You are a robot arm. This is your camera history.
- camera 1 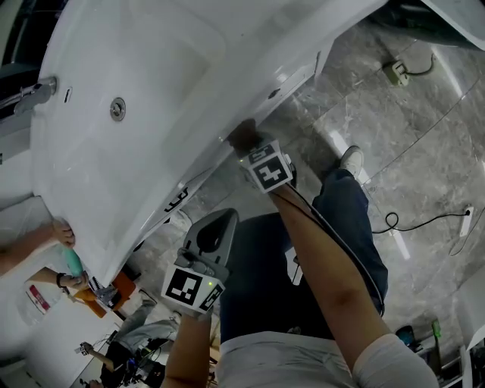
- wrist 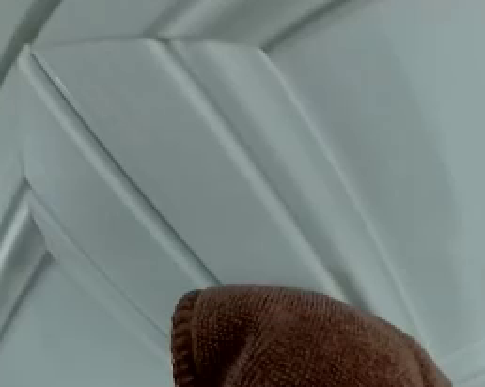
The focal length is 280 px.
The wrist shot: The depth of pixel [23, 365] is 13 cm.
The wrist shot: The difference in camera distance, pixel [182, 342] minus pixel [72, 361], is -4 cm.
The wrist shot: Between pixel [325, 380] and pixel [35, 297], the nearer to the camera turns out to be pixel [325, 380].
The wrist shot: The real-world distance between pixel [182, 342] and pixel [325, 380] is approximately 5 cm.
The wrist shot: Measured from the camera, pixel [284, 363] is 7 cm away.
